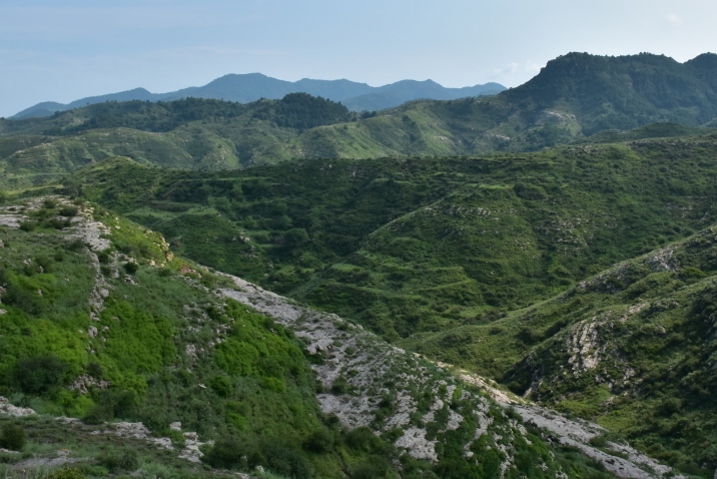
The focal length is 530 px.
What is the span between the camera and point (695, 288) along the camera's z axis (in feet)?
237

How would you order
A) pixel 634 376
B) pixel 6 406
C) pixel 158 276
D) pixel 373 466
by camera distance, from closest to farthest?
pixel 6 406 → pixel 373 466 → pixel 158 276 → pixel 634 376

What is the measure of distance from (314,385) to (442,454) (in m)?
9.50

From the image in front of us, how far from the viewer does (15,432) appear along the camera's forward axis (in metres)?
18.1

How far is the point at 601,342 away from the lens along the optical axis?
69.0m

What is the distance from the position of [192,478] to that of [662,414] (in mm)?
51877

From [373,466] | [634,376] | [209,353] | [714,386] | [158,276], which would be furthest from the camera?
[634,376]

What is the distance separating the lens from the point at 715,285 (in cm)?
6760

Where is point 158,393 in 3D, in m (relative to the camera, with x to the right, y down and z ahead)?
(-9.98, 7.74, 27.84)

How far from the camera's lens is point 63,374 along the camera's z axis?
1018 inches

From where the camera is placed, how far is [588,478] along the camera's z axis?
3160cm

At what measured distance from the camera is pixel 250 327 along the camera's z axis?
37.2 m

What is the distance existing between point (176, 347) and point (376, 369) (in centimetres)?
1265

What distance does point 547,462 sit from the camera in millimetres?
30835

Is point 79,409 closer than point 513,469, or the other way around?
point 79,409

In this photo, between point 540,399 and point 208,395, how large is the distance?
48163mm

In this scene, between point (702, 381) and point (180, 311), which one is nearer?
point (180, 311)

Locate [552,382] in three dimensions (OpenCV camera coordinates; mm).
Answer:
(24640, 18092, 66098)

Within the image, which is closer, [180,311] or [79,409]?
[79,409]

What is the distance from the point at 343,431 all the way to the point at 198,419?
7.96 meters

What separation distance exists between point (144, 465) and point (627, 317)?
6969 cm

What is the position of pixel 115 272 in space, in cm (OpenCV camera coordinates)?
(-1593, 213, 3647)

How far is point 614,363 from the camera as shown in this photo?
64.7 m
